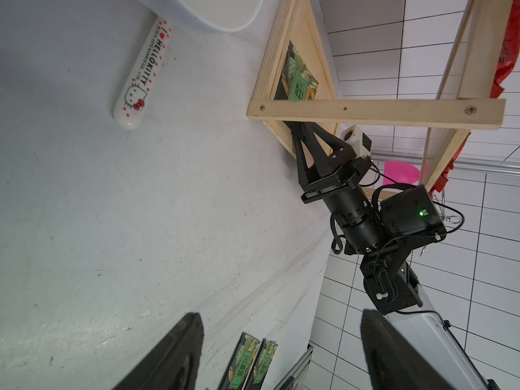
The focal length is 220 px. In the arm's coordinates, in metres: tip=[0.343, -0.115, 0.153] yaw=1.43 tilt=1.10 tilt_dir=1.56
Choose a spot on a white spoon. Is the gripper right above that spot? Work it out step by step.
White spoon: pixel (142, 73)
Spot straight below the gripper: (105, 241)
Offset right in the picture ≈ 0.046 m
Offset up in the picture ≈ 0.103 m
Picture right, in the arm's axes = (cos(yaw), sin(yaw)) = (cos(1.43), sin(1.43)) = (0.140, 0.990)
Picture up, in the arm's axes = (-sin(yaw), cos(yaw)) = (-0.990, 0.140)
Move = offset right × picture right + offset up × picture up = 0.046 × (0.140, 0.990) + 0.103 × (-0.990, 0.140) = (-0.096, 0.060) m
Goal = tip + move = (0.343, -0.115) + (-0.096, 0.060) = (0.247, -0.055) m
Distance to move = √((-0.096)² + 0.060²) = 0.113 m
Lined up (within 0.02 m)? 0.113 ≥ 0.02, so no
